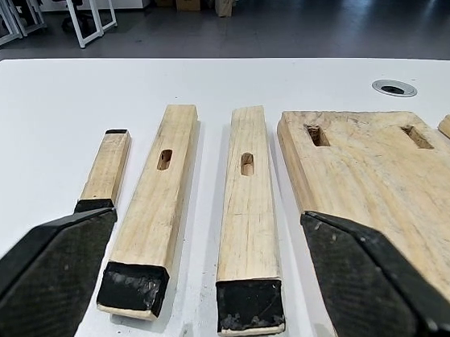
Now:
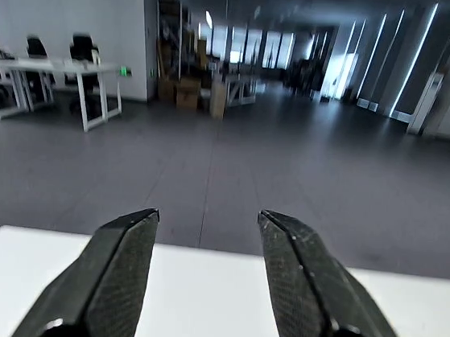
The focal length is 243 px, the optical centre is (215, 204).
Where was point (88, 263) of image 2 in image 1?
on the gripper
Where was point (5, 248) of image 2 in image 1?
[10, 77]
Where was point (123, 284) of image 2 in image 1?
on the gripper
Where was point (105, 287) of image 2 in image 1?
on the gripper
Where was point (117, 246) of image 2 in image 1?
on the gripper
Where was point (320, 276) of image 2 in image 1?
on the gripper
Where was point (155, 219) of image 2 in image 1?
on the gripper
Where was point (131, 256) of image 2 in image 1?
on the gripper
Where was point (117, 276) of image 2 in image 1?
on the gripper
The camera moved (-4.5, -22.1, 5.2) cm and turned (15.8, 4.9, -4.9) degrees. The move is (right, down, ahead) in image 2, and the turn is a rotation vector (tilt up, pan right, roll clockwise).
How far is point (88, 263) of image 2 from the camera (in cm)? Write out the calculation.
Match in image 1: it moves with the camera, so can't triangulate
Depth ≈ 6.2 cm
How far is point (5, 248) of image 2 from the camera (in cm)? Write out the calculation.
Match in image 1: (10, 77)
Lens distortion: small
Corrected for the turn = (10, 77) rotated by (-15.8, -4.9, 4.9) degrees = (6, 131)
Parallax in y = 131 − 248 = -117 px
Pixels from centre = 131 − 204 = -73 px
Depth = (focal length × move down − pixels from centre × move ahead) ÷ parallax = (243 × (-22.1) − (-73) × 5.2) ÷ (-117) = (-5370.3 − (-379.6)) ÷ (-117) = -4990.7 ÷ (-117) = 42.7 cm
